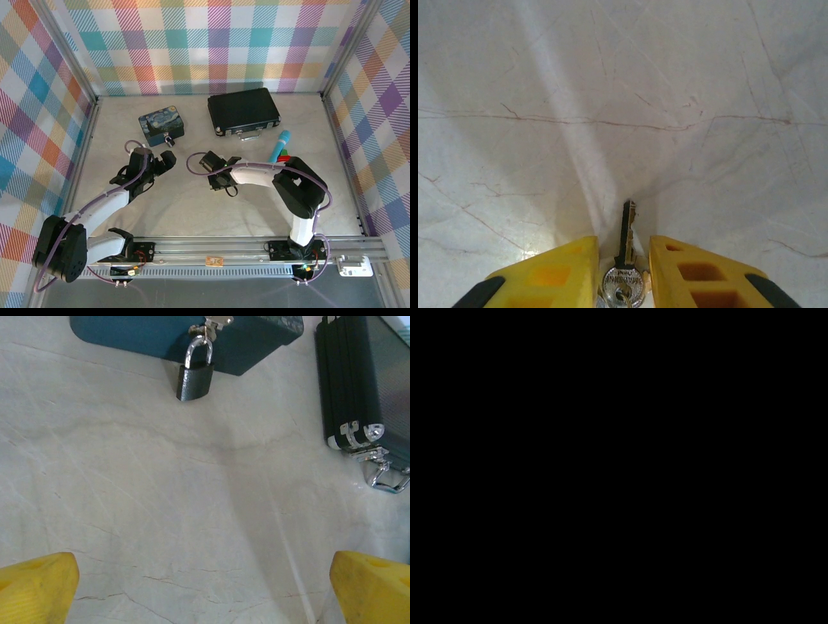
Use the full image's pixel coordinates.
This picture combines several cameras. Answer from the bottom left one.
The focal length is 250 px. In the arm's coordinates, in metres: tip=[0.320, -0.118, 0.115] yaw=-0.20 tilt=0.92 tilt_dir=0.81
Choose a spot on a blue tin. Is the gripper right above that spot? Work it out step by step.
Blue tin: pixel (128, 335)
Where the gripper would land: (120, 556)
Gap right in the image: about -0.016 m, ignoring height (the point only appears right of the landing spot because of the viewpoint)
Gap up in the image: about 0.154 m
Image right, in the arm's axes = (cos(yaw), sin(yaw)) = (cos(-0.20), sin(-0.20)) = (0.980, -0.199)
Image up, in the arm's axes = (-sin(yaw), cos(yaw)) = (0.199, 0.980)
Move = gap right * image right + gap up * image up = -0.016 * (0.980, -0.199) + 0.154 * (0.199, 0.980) = (0.015, 0.154) m
Target = tip + move = (0.320, -0.118) + (0.015, 0.154) = (0.335, 0.036) m
Distance to move = sqrt(0.015^2 + 0.154^2) = 0.155 m
Lined up (within 0.02 m)? 0.155 >= 0.02, so no
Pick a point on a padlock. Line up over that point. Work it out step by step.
Padlock: pixel (194, 377)
Where the gripper would land: (120, 556)
Gap right in the image: about 0.038 m
Gap up in the image: about 0.136 m
Image right, in the arm's axes = (cos(yaw), sin(yaw)) = (cos(-0.20), sin(-0.20)) = (0.980, -0.199)
Image up, in the arm's axes = (-sin(yaw), cos(yaw)) = (0.199, 0.980)
Move = gap right * image right + gap up * image up = 0.038 * (0.980, -0.199) + 0.136 * (0.199, 0.980) = (0.064, 0.126) m
Target = tip + move = (0.320, -0.118) + (0.064, 0.126) = (0.384, 0.008) m
Distance to move = sqrt(0.064^2 + 0.126^2) = 0.141 m
Already lined up (within 0.02 m)? 0.141 >= 0.02, so no
